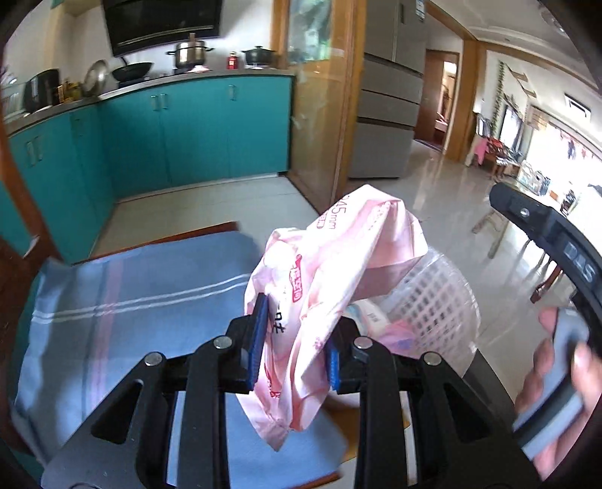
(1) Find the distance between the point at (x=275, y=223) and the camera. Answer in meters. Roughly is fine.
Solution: Roughly 1.21 meters.
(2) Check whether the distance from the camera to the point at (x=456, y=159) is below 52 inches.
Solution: no
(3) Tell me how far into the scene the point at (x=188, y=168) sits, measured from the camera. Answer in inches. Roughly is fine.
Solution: Roughly 54 inches.
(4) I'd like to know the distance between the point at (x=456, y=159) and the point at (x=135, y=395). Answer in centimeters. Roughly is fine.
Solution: My estimate is 425 centimeters.
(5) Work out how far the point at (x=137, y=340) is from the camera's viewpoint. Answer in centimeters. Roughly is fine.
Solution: About 22 centimeters from the camera.
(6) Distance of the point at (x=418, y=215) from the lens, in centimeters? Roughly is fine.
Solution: Depth: 138 centimeters.
